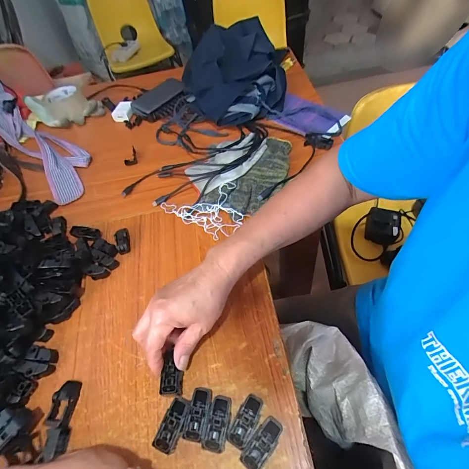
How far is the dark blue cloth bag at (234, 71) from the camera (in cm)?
68.7
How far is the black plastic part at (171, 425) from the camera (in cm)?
33.6
